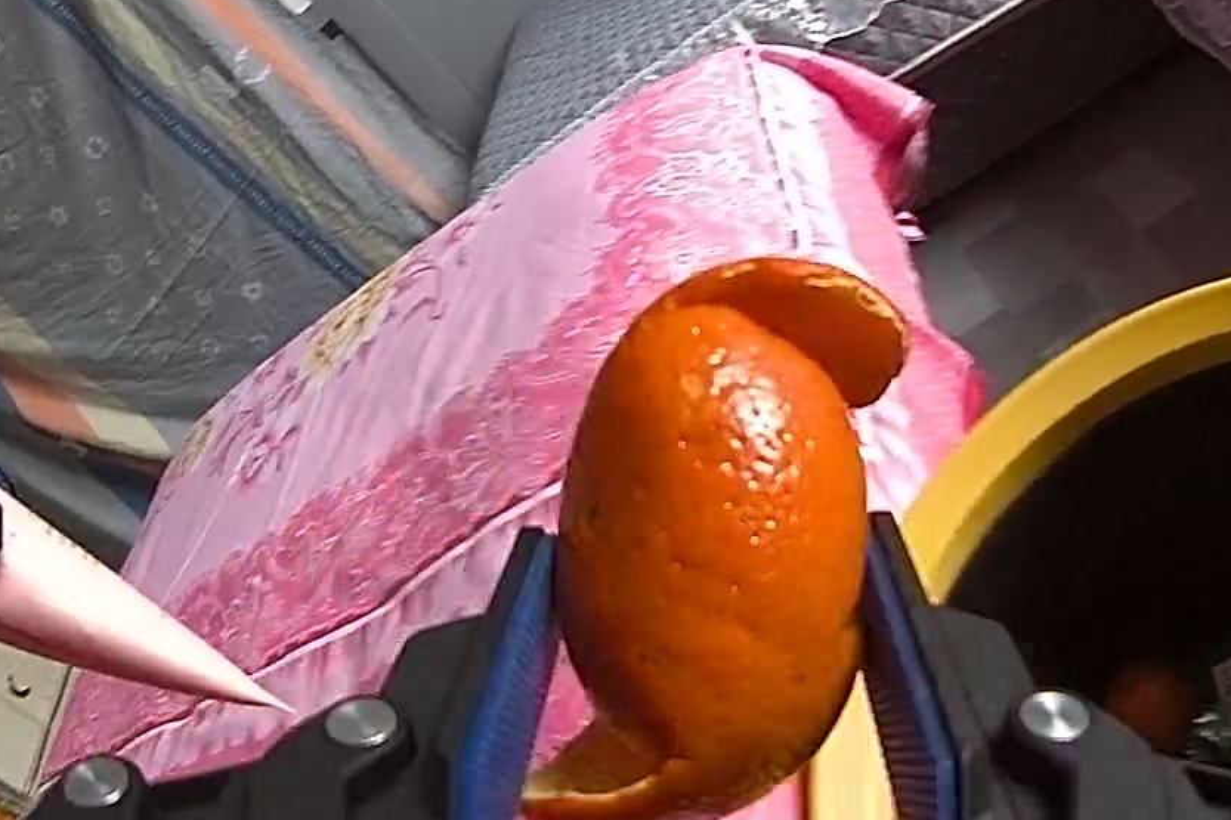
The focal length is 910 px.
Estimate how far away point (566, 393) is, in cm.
43.0
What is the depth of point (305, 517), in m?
0.54
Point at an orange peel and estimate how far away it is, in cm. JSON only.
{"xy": [717, 545], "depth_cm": 9.8}
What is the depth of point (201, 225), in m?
1.57
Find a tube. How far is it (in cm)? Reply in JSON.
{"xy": [98, 625], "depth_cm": 15.0}
